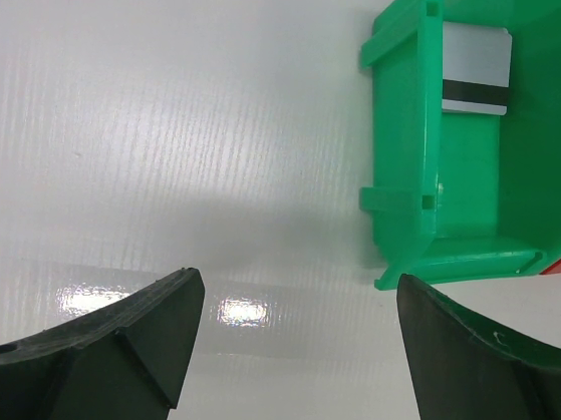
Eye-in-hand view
Estimate how far the green bin at (477, 195) sits to the left or right of the gripper tips.
1. left 4.8 inches
2. right 4.8 inches
2
remaining fingertip advance to the green bin at (477, 195)?
1. 2.5 inches
2. 4.7 inches
2
